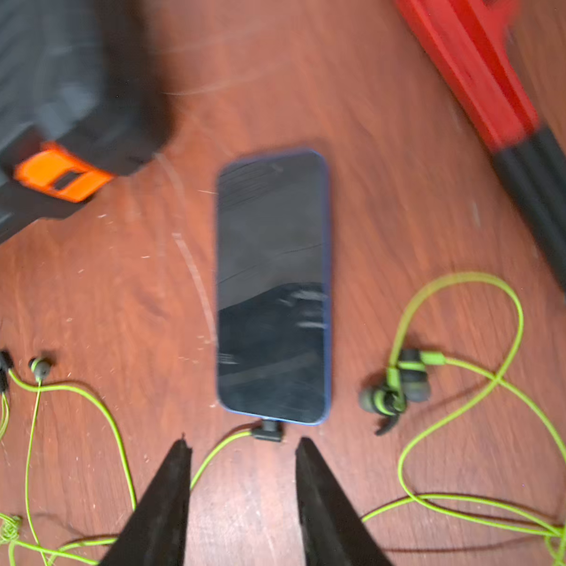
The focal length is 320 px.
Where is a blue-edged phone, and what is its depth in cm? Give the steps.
Pixel: (274, 327)
Endpoints: (216, 287), (329, 287)
Span in pixels = 329 - 216 = 113 px
Physical span ≈ 7.1 cm
Depth = focal length × physical span / span in pixels = 320 × 7.1 / 113 = 20.1 cm
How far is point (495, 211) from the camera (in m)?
0.156
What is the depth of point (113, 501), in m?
0.241
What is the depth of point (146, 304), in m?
0.237
